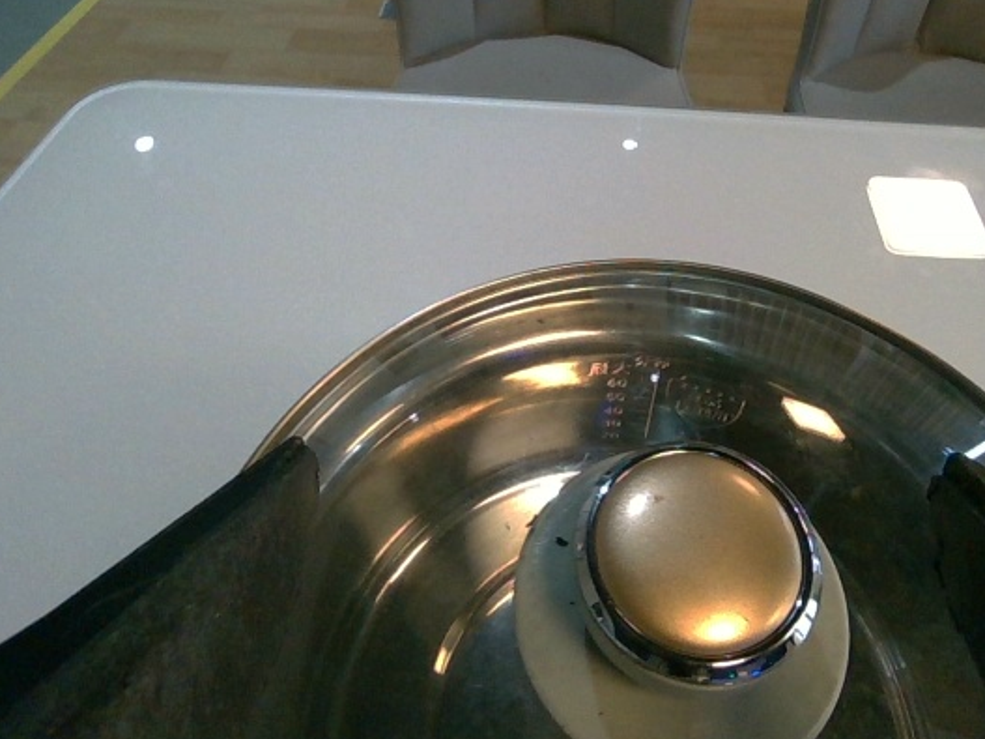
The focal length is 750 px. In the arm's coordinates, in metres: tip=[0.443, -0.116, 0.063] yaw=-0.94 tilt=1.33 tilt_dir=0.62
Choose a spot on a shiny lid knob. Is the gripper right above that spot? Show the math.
Shiny lid knob: pixel (703, 562)
Where the gripper would land: (595, 591)
Error right in the image ≈ 0.019 m
Error up in the image ≈ 0.005 m
Image right, in the arm's axes = (cos(yaw), sin(yaw)) = (cos(-0.94), sin(-0.94)) = (0.590, -0.808)
Image up, in the arm's axes = (-sin(yaw), cos(yaw)) = (0.808, 0.590)
Move = error right × image right + error up × image up = 0.019 × (0.590, -0.808) + 0.005 × (0.808, 0.590) = (0.015, -0.012) m
New position = tip + move = (0.443, -0.116) + (0.015, -0.012) = (0.458, -0.128) m
Length of the move = √(0.015² + (-0.012)²) = 0.019 m
Lined up (within 0.02 m)? 0.019 < 0.02, so yes
